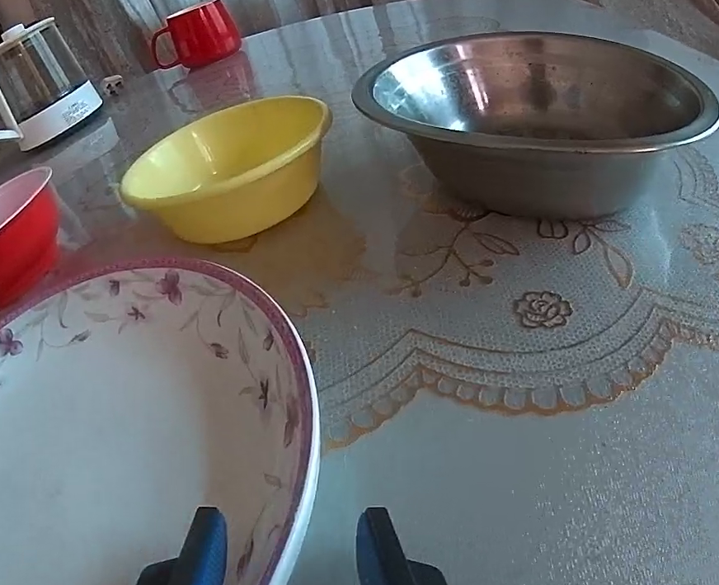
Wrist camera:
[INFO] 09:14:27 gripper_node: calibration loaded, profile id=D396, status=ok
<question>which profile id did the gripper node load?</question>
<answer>Profile id D396</answer>
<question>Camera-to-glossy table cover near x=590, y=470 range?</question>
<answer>0.127 m</answer>
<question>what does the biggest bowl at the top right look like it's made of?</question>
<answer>It looks like it's made of stainless steel.</answer>
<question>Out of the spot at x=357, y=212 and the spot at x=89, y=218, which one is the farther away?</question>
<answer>the spot at x=89, y=218</answer>
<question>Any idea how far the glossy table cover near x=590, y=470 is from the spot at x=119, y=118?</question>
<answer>0.604 m</answer>
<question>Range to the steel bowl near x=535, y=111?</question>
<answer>0.260 m</answer>
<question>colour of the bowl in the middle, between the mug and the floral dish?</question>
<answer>Pale yellow</answer>
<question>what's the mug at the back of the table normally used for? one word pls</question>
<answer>Drinking</answer>
